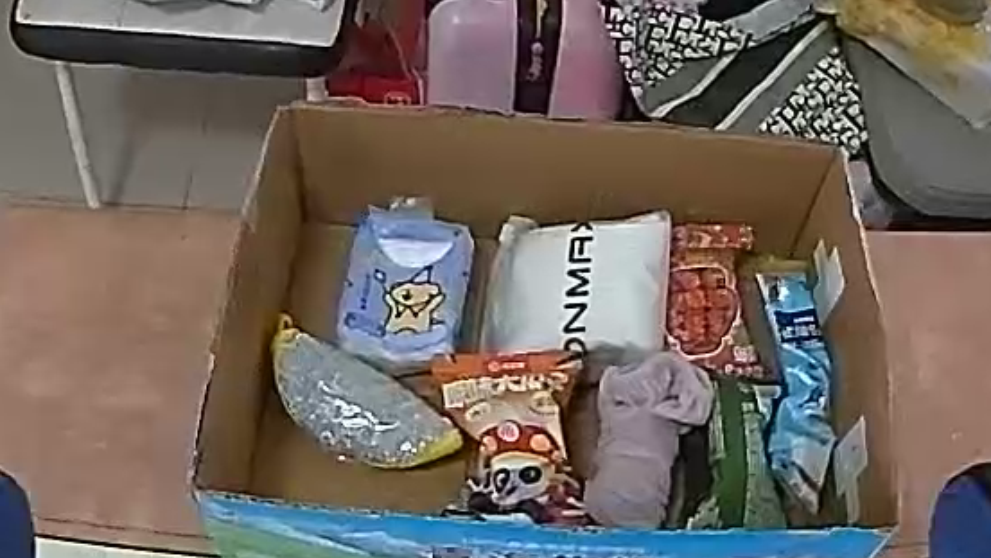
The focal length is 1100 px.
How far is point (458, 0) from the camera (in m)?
1.24
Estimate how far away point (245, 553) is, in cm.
53.1
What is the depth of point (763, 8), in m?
1.33
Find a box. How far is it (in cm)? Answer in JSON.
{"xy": [293, 510], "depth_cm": 47.8}
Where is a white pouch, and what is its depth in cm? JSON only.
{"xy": [562, 284], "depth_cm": 62.2}
